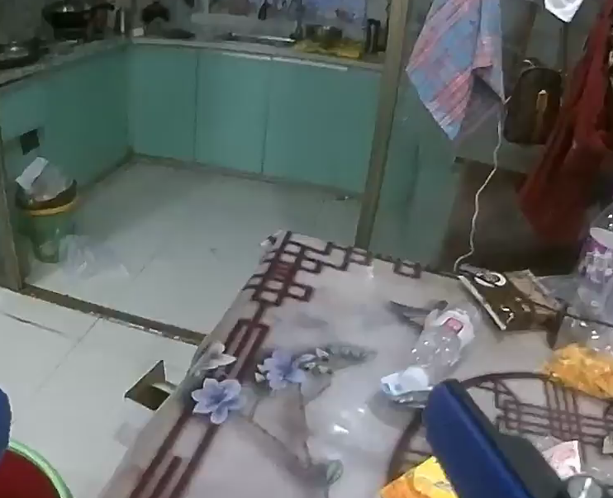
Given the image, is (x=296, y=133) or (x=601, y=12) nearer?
(x=601, y=12)

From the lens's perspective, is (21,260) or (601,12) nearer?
(601,12)

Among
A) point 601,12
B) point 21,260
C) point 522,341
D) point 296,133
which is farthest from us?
point 296,133

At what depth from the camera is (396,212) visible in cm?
136.9

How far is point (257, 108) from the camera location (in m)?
2.684

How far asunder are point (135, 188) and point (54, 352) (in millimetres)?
1316

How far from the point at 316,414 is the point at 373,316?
204 millimetres

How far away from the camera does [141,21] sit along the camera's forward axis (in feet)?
9.191

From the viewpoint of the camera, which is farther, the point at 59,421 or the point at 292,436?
the point at 59,421

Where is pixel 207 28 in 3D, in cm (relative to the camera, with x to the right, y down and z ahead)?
(-57.6, -137.2, 290.6)

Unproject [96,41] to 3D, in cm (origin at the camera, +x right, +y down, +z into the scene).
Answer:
(-108.9, -111.8, 238.4)

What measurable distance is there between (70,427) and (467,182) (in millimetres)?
1284

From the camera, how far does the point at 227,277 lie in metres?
2.024

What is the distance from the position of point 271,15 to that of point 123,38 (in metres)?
0.897

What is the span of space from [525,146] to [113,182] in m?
2.223

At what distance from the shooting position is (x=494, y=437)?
0.306 feet

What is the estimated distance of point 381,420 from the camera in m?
0.537

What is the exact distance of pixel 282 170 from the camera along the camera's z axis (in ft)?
9.346

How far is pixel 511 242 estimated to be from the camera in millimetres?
1268

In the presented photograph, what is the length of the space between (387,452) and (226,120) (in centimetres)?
249.8

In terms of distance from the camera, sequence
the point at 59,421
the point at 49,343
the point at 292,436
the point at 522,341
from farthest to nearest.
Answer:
1. the point at 49,343
2. the point at 59,421
3. the point at 522,341
4. the point at 292,436

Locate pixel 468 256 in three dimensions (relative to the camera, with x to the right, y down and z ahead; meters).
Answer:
(0.434, 0.020, 1.306)

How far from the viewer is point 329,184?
2.834m
